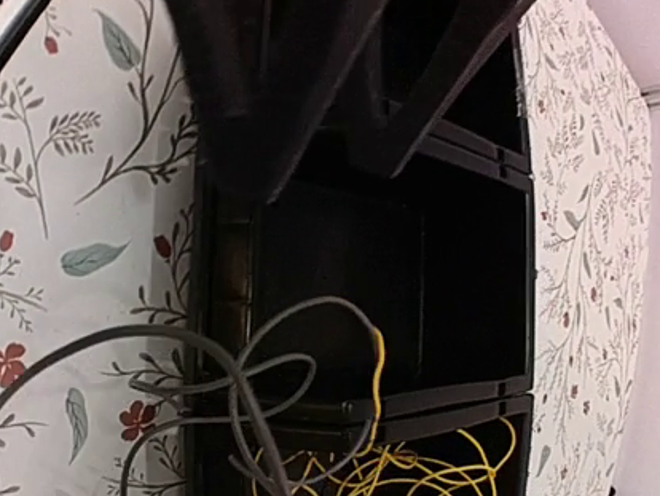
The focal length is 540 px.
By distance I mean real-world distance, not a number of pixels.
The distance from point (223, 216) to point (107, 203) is 2.1 inches.
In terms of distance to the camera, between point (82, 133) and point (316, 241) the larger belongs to point (316, 241).
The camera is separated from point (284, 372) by 10.4 inches.
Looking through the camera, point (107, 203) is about 8.6 inches away.
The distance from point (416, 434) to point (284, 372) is 3.1 inches.
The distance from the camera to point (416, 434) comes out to 8.4 inches.
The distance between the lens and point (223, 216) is 8.4 inches.
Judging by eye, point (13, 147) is 7.6 inches from the camera.
